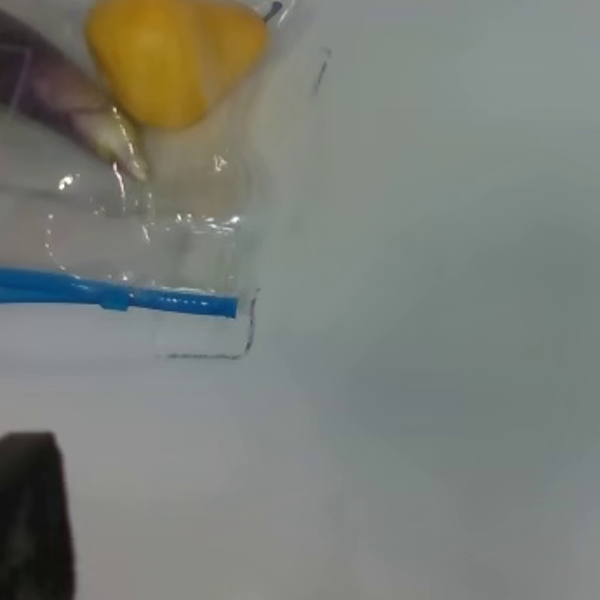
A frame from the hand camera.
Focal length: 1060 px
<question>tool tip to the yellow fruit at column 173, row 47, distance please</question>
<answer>My estimate: 428 mm.</answer>
